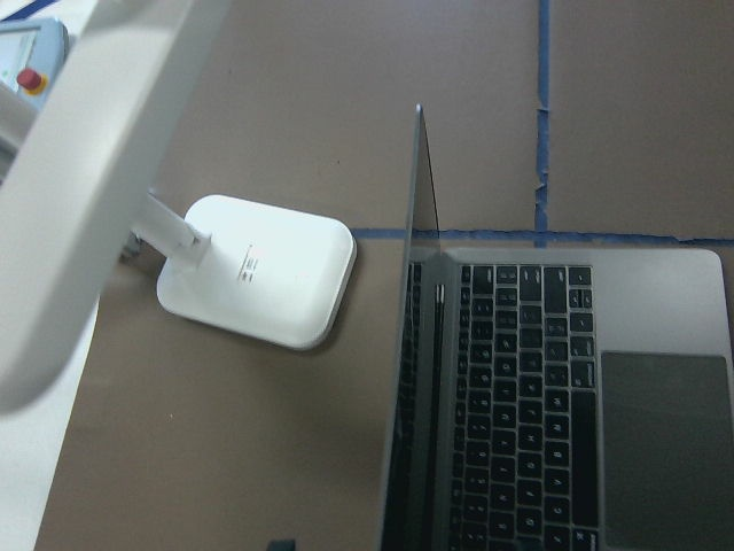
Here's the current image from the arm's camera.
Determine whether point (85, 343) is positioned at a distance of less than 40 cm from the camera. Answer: no
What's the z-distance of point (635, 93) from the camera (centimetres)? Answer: I'd estimate 46.7 cm.
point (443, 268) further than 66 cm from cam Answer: no
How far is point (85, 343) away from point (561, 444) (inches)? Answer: Best guess: 16.8 in.
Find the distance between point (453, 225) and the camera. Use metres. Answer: 0.464 m from the camera.
